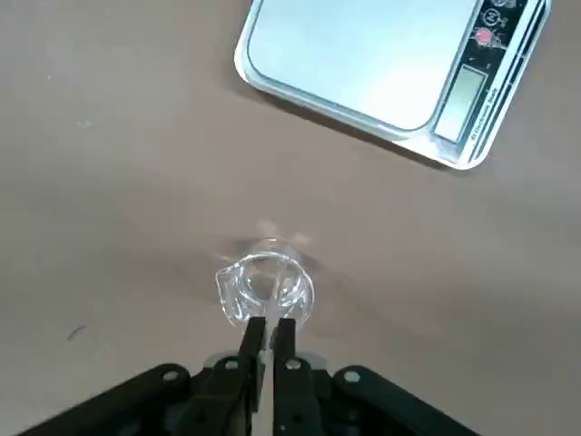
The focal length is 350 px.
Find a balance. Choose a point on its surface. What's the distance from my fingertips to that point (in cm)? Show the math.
Where the fingertips would meet: pixel (273, 337), depth: about 15.6 cm
Balance: pixel (390, 64), depth: about 24.5 cm
Forward = object depth - fingertip depth = 24.5 - 15.6 = 8.9 cm
Right of the fingertips: about 7.7 cm
Down from the fingertips: about -16.2 cm
Total distance = sqrt(forward^2 + right^2 + down^2) = sqrt(8.9^2 + 7.7^2 + (-16.2)^2) = 20.0 cm
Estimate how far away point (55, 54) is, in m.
0.27
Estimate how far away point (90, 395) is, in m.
0.30
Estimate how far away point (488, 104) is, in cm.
26.4
